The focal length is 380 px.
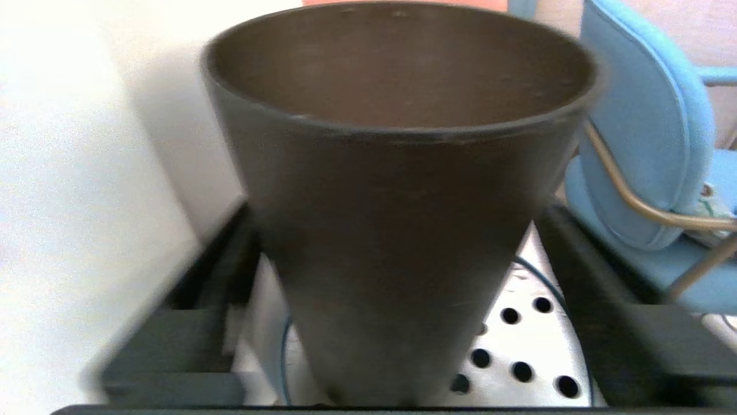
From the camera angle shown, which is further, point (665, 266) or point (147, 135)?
point (665, 266)

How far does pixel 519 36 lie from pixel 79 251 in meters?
0.12

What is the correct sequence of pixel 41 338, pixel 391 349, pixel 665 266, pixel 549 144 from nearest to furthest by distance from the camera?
1. pixel 549 144
2. pixel 41 338
3. pixel 391 349
4. pixel 665 266

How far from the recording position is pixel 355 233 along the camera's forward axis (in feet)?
0.26

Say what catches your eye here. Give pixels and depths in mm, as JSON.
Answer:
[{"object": "dark tapered cup", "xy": [398, 202], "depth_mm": 73}]

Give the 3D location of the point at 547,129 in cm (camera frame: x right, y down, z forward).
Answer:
(3.0, -1.4, 6.2)

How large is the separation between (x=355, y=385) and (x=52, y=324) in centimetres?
9.5

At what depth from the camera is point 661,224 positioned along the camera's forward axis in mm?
566

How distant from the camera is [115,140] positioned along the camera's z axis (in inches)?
3.10

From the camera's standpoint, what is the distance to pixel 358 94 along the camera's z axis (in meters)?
0.11

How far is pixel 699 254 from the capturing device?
0.60 metres

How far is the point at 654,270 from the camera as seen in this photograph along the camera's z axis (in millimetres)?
647

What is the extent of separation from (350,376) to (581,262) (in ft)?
0.29

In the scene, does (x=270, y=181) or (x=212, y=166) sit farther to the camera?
(x=212, y=166)

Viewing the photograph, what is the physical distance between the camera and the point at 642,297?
107 mm

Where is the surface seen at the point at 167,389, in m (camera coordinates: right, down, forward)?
(-0.044, 0.038, 0.081)

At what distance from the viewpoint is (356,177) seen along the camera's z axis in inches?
2.71
